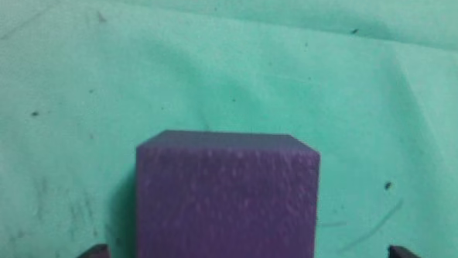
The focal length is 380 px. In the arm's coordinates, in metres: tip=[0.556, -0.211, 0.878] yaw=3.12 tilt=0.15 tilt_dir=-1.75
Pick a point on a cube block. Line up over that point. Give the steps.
Cube block: pixel (227, 236)
Going straight down, the gripper lands at: (245, 241)
Offset right in the image ≈ -0.005 m
Offset up in the image ≈ 0.003 m
Image right, in the arm's axes = (cos(yaw), sin(yaw)) = (cos(3.12), sin(3.12)) = (-1.000, 0.022)
Image up, in the arm's axes = (-sin(yaw), cos(yaw)) = (-0.022, -1.000)
Move = offset right * image right + offset up * image up = -0.005 * (-1.000, 0.022) + 0.003 * (-0.022, -1.000) = (0.005, -0.003) m
Target = tip + move = (0.556, -0.211) + (0.005, -0.003) = (0.561, -0.214) m
Length of the move = sqrt(0.005^2 + (-0.003)^2) = 0.006 m
Already lined up (within 0.02 m)? 0.006 < 0.02, so yes
